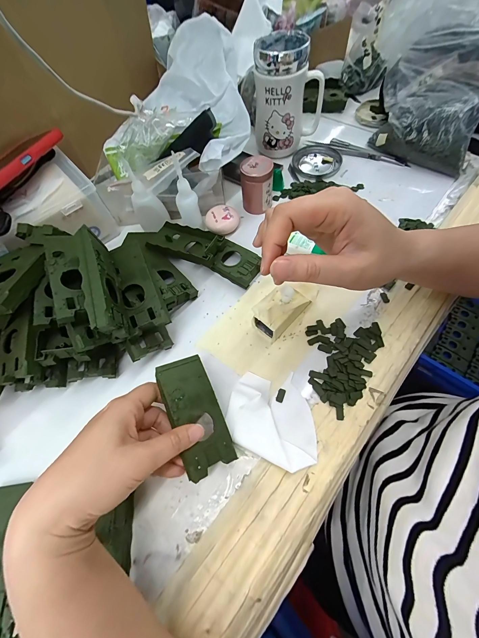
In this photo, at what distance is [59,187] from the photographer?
1.137 feet

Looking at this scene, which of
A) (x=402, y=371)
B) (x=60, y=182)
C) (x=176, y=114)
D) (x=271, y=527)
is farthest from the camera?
(x=176, y=114)

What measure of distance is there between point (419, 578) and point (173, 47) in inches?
24.82

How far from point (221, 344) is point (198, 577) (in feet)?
0.677

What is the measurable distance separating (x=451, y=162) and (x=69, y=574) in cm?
60.7

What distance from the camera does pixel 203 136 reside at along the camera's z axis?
0.355 m

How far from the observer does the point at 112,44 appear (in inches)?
16.89

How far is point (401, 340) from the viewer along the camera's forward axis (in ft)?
0.995

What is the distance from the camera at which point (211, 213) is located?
0.389 metres

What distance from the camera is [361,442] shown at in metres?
0.261

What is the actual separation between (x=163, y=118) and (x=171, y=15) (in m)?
0.406

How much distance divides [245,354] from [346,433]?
0.424 ft

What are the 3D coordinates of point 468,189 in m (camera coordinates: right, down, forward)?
(0.331, -0.187, 0.390)

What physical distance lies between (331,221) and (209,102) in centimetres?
33.4

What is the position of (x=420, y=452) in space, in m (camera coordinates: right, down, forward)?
(0.180, 0.133, 0.269)

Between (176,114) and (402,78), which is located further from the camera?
(402,78)

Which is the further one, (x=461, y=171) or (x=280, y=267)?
(x=461, y=171)

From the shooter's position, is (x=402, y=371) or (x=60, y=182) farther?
(x=60, y=182)

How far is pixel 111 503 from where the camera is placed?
0.175 m

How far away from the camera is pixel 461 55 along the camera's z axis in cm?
38.3

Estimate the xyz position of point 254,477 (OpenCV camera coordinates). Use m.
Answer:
(0.014, 0.148, 0.253)

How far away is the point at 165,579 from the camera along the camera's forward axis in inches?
8.90

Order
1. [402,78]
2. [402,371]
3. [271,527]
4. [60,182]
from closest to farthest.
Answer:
[271,527], [402,371], [60,182], [402,78]
